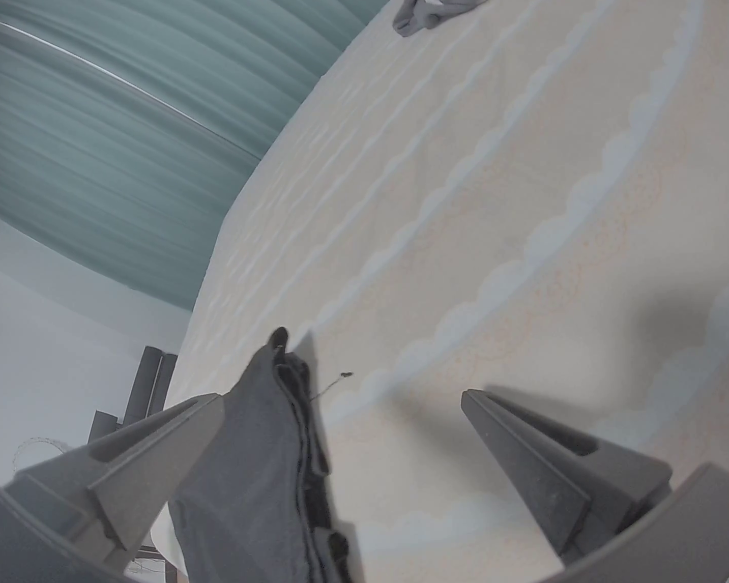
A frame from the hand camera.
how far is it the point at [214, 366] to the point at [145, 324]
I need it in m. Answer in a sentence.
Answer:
The estimated distance from the point at [145, 324] to the point at [214, 366] is 2.149 metres.
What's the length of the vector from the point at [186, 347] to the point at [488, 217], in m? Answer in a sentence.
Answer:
The point at [488, 217] lies at a distance from the point at [186, 347] of about 0.794 metres.
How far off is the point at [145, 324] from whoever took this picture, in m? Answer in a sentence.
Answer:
The range from the camera to the point at [145, 324] is 1.791 metres.
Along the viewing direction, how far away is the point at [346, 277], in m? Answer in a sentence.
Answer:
The distance from the camera to the point at [346, 277] is 0.204 metres.
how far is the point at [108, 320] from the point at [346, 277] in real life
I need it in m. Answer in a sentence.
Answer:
The straight-line distance between the point at [346, 277] and the point at [108, 320] is 2.443 metres.
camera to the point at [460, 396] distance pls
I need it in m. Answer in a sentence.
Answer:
The distance from the camera to the point at [460, 396] is 0.110 metres.
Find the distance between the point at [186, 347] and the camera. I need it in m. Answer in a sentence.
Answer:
Looking through the camera, the point at [186, 347] is about 0.647 metres away.
